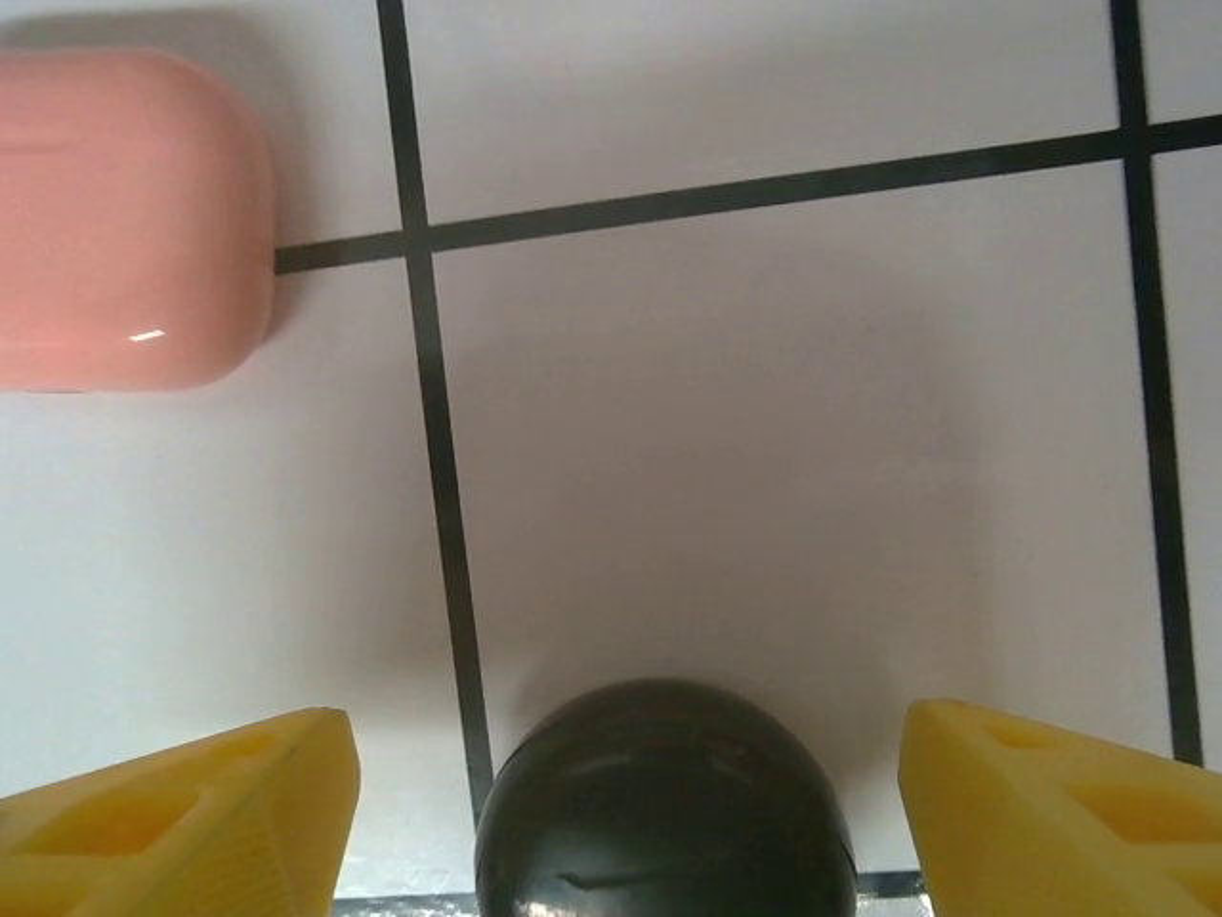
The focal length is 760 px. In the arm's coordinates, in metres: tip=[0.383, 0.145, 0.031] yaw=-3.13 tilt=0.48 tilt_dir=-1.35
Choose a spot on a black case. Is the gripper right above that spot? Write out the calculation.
Black case: at (659, 810)
Spot straight below the gripper: (628, 739)
Gap right in the image ≈ 0.004 m
Gap up in the image ≈ -0.008 m
Image right, in the arm's axes = (cos(yaw), sin(yaw)) = (cos(-3.13), sin(-3.13)) = (-1.000, -0.012)
Image up, in the arm's axes = (-sin(yaw), cos(yaw)) = (0.012, -1.000)
Move = gap right × image right + gap up × image up = 0.004 × (-1.000, -0.012) + (-0.008) × (0.012, -1.000) = (-0.004, 0.008) m
Target = tip + move = (0.383, 0.145) + (-0.004, 0.008) = (0.379, 0.153) m
Length of the move = √((-0.004)² + 0.008²) = 0.009 m
Lined up (within 0.02 m)? 0.009 < 0.02, so yes
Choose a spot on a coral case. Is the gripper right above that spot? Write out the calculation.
Coral case: at (113, 218)
Spot straight below the gripper: (628, 739)
Gap right in the image ≈ -0.061 m
Gap up in the image ≈ 0.067 m
Image right, in the arm's axes = (cos(yaw), sin(yaw)) = (cos(-3.13), sin(-3.13)) = (-1.000, -0.012)
Image up, in the arm's axes = (-sin(yaw), cos(yaw)) = (0.012, -1.000)
Move = gap right × image right + gap up × image up = -0.061 × (-1.000, -0.012) + 0.067 × (0.012, -1.000) = (0.062, -0.066) m
Target = tip + move = (0.383, 0.145) + (0.062, -0.066) = (0.445, 0.079) m
Length of the move = √(0.062² + (-0.066)²) = 0.091 m
Lined up (within 0.02 m)? 0.091 ≥ 0.02, so no
